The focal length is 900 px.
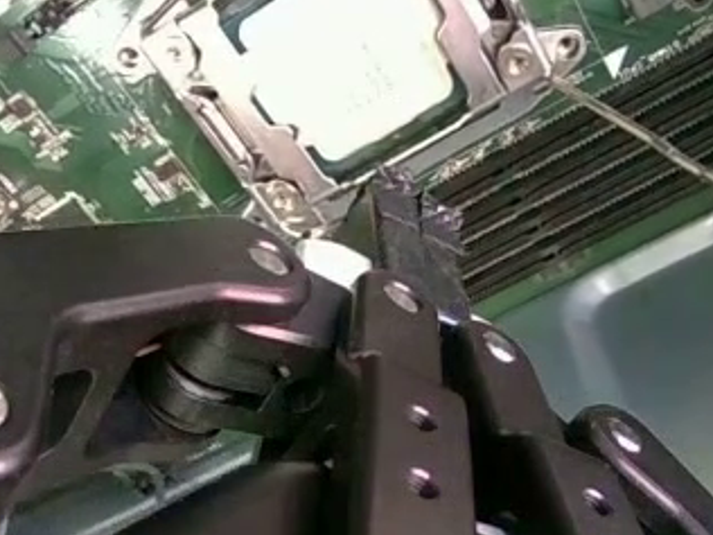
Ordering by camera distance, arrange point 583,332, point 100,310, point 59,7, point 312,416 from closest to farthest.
point 100,310 < point 312,416 < point 59,7 < point 583,332

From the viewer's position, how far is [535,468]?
95 mm

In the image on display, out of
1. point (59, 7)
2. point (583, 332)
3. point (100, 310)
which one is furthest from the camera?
point (583, 332)

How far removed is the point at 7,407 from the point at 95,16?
168 millimetres

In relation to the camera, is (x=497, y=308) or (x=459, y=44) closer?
(x=459, y=44)

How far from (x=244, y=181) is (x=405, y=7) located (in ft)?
0.20

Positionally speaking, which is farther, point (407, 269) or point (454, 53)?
point (454, 53)

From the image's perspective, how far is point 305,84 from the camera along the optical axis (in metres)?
0.22

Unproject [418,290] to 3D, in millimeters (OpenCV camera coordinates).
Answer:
(8, 3, 123)

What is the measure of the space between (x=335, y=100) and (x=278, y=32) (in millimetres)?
21

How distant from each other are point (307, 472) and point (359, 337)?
0.02m

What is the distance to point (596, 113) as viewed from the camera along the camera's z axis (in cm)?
23.1

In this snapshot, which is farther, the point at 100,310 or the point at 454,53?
the point at 454,53

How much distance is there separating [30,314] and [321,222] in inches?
6.55

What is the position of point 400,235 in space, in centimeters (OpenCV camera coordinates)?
(0.7, -0.5, 14.3)

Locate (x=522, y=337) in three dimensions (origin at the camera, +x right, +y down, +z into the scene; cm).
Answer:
(4.7, 2.0, 25.4)

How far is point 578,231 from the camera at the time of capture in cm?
24.9

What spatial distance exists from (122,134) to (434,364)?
154 mm

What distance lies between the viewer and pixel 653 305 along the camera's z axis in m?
0.24

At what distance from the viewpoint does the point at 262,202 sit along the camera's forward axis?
0.24 metres

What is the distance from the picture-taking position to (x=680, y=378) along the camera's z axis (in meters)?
0.21

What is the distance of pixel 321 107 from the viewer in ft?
0.73

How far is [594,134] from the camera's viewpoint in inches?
9.27
